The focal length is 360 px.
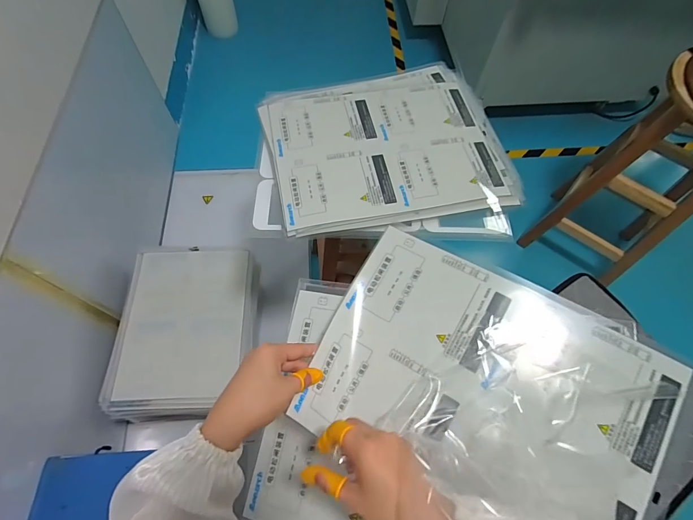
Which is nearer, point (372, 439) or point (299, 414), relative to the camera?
point (372, 439)

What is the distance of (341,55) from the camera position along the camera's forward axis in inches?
94.63

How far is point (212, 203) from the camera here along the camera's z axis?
137.2cm

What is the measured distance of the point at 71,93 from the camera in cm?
85.0

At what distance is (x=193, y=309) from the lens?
93.3 cm

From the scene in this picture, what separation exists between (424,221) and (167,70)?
138.5cm

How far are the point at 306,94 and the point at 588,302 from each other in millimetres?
671

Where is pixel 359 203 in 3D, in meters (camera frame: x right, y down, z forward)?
(0.020, -0.091, 0.581)

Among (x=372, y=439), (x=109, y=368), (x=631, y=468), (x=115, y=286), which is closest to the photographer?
(x=372, y=439)

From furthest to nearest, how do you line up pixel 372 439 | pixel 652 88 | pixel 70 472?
pixel 652 88 > pixel 70 472 > pixel 372 439

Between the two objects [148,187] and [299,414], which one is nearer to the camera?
[299,414]

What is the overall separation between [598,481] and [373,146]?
0.538 m

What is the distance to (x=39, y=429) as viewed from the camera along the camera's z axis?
72.0cm

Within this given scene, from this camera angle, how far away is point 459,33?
1.437m

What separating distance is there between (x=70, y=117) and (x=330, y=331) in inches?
33.45

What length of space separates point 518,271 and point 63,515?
1.308 m

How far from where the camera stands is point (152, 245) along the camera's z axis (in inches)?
46.97

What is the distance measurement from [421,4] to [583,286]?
146.1cm

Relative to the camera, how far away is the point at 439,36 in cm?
169.4

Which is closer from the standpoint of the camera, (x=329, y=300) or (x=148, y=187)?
(x=329, y=300)

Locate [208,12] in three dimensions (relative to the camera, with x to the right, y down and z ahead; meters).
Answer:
(-0.689, -1.240, 1.817)

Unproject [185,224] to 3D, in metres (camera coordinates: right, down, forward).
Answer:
(-0.598, -0.131, 1.346)

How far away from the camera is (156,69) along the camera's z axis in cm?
138.4
